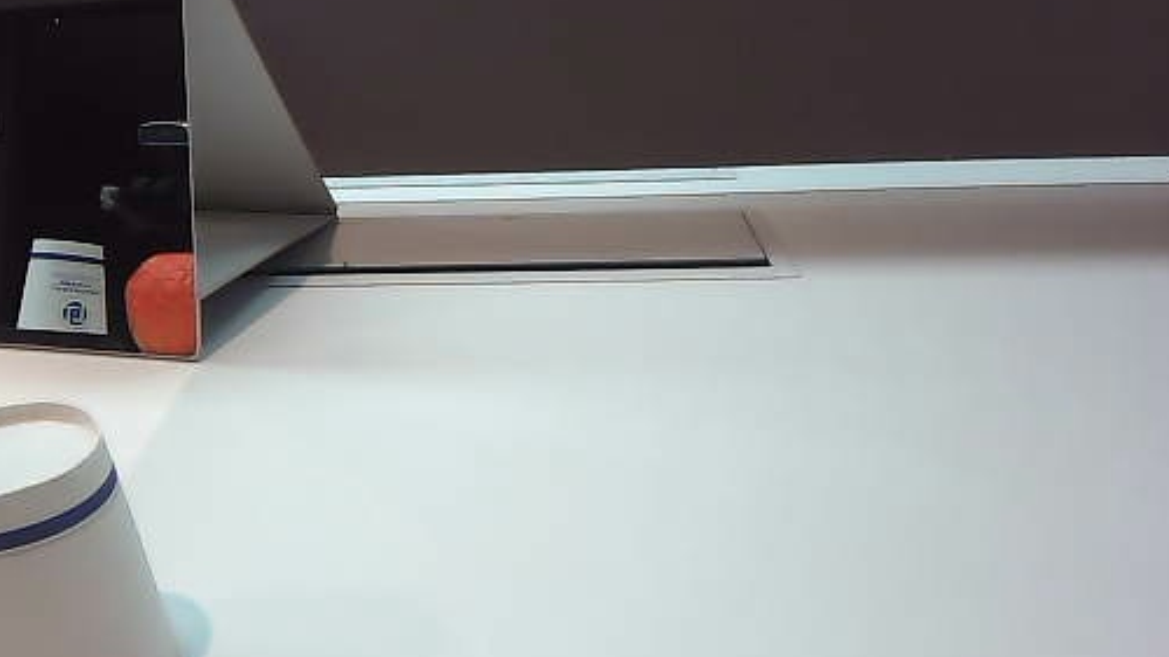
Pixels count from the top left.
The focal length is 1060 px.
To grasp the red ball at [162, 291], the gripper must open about 4 centimeters.
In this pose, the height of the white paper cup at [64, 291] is 5 centimeters.
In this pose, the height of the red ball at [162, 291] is 4 centimeters.
